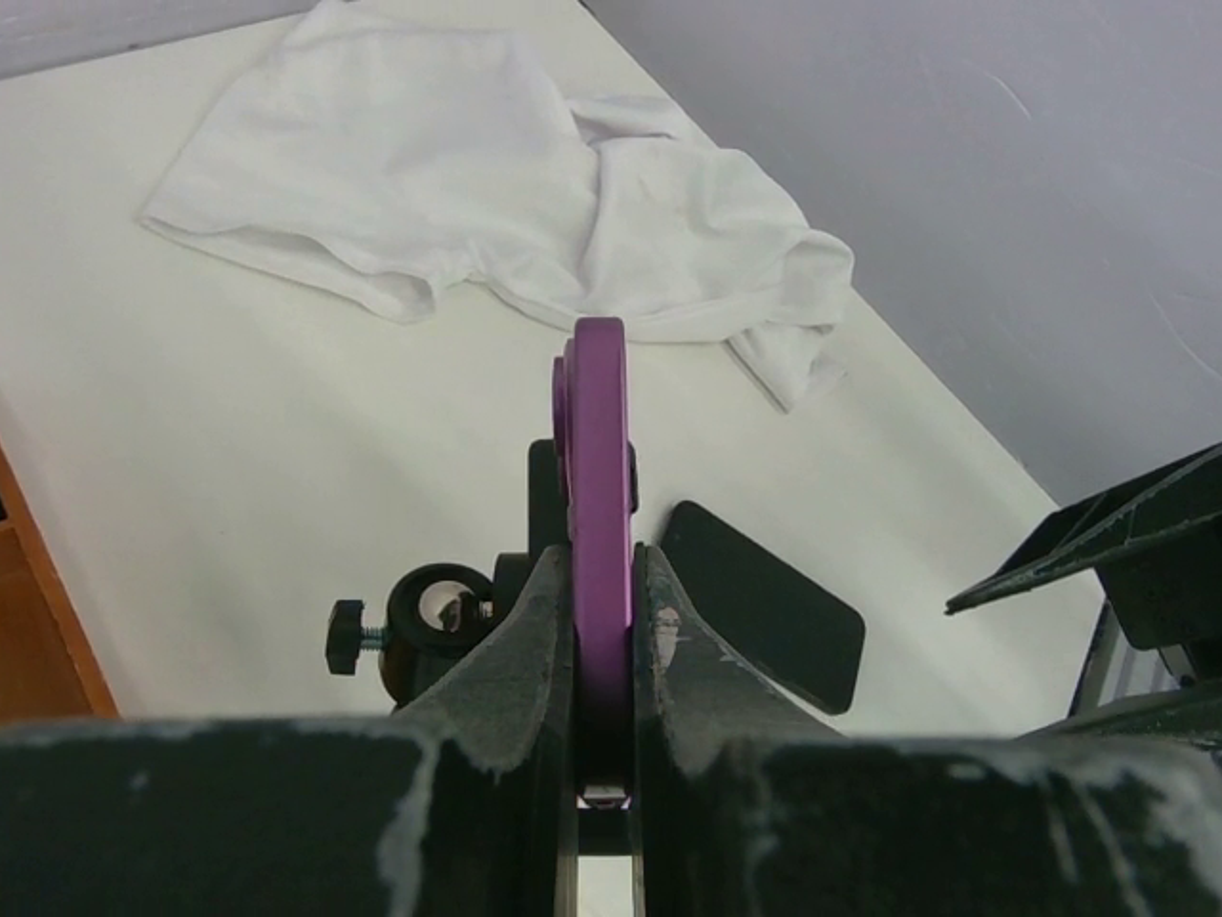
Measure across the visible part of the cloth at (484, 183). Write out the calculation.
Physical size ≈ 42.5 cm
Endpoints: (204, 120), (850, 265)
Size in pixels = √((850 - 204)² + (265 - 120)²) = 662 px
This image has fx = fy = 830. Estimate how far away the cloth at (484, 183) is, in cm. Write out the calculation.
Distance = focal length × physical size / size in pixels = 830 × 42.5 / 662 = 53.3 cm
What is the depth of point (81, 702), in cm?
31.1
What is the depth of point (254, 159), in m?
0.458
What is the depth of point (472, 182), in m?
0.507
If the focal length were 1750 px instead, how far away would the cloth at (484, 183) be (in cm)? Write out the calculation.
Distance = focal length × physical size / size in pixels = 1750 × 42.5 / 662 = 112.3 cm
